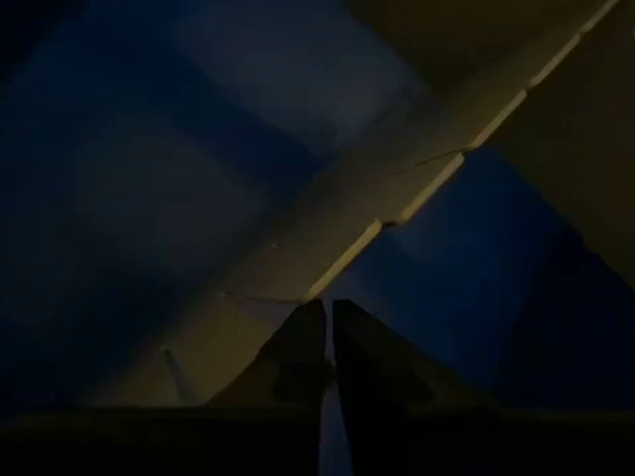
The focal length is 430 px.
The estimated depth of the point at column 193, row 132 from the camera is 25 centimeters.
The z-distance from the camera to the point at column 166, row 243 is 24 centimeters.
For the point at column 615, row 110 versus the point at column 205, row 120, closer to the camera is the point at column 615, row 110.
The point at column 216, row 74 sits 25 centimeters from the camera.
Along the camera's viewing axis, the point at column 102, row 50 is 24 centimeters out.
